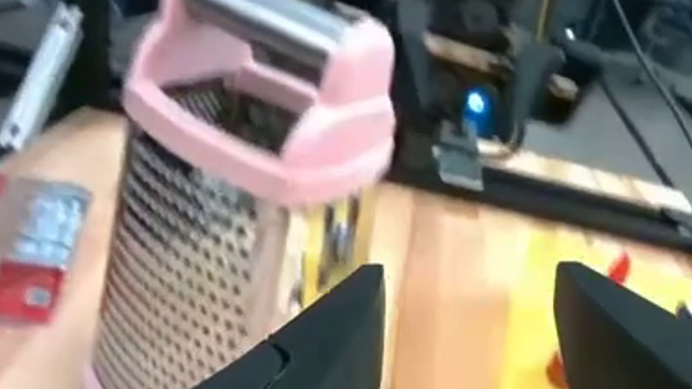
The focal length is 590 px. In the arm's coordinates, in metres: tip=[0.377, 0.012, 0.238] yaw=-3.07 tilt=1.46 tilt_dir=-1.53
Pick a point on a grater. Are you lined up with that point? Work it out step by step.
Grater: pixel (256, 94)
Going straight down, the gripper lands: below the image
Error right in the image ~ -0.091 m
Error up in the image ~ 0.211 m
Image right, in the arm's axes = (cos(yaw), sin(yaw)) = (cos(-3.07), sin(-3.07)) = (-0.997, -0.072)
Image up, in the arm's axes = (-sin(yaw), cos(yaw)) = (0.072, -0.997)
Move = error right * image right + error up * image up = -0.091 * (-0.997, -0.072) + 0.211 * (0.072, -0.997) = (0.106, -0.204) m
Goal = tip + move = (0.377, 0.012) + (0.106, -0.204) = (0.483, -0.192) m
Distance to move = sqrt(0.106**2 + (-0.204)**2) = 0.230 m
Lined up (within 0.02 m)? 0.230 >= 0.02, so no
